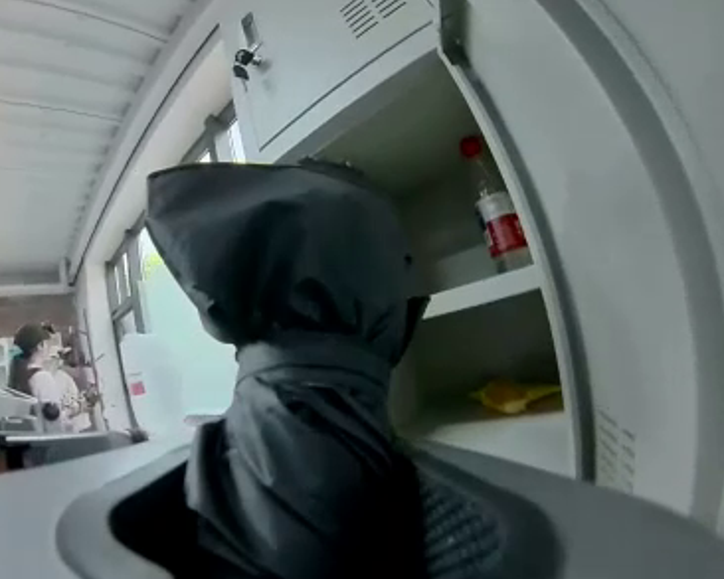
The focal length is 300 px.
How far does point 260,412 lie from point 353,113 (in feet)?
1.034

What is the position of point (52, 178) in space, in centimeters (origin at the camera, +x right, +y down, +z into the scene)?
(-246.5, -93.4, 158.3)

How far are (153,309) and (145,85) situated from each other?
1733 mm

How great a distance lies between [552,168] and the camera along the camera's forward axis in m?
0.166

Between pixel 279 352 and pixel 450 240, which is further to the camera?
pixel 450 240

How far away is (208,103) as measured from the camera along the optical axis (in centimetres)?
150.2

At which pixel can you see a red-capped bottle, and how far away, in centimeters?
(491, 216), 43.7 centimeters

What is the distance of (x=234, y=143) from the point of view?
165.7 cm

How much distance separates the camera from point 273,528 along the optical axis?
0.237ft

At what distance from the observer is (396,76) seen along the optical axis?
0.864ft

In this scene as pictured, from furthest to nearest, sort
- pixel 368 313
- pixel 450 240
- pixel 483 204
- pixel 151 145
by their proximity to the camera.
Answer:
pixel 151 145 > pixel 450 240 > pixel 483 204 > pixel 368 313

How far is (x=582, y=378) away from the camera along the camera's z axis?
0.640ft

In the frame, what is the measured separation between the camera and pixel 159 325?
210.8 cm

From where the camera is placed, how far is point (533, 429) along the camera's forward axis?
37.9 cm

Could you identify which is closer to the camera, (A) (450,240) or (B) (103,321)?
(A) (450,240)

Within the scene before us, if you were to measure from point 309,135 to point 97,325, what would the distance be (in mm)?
3695

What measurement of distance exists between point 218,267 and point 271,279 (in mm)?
17

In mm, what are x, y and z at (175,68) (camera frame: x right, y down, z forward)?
(-998, -1260, 1246)
